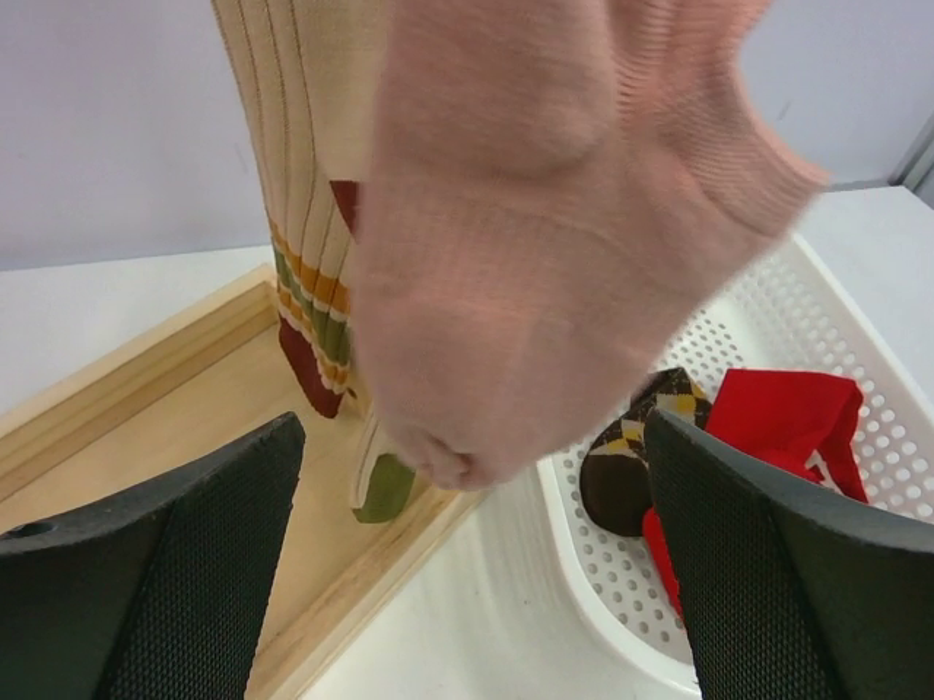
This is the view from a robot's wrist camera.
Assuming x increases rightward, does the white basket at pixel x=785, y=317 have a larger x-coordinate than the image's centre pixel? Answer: Yes.
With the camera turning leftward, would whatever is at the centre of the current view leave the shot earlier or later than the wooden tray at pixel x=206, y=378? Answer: Earlier.
